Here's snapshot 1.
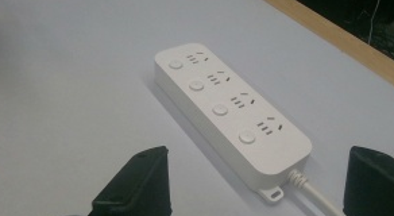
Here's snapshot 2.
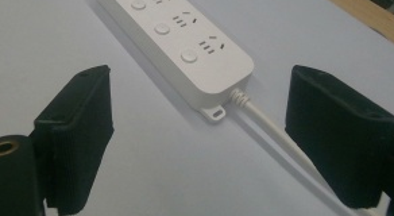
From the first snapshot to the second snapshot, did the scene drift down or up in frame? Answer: up
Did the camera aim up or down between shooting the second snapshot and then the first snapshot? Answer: up
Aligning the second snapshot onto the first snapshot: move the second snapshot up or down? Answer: down
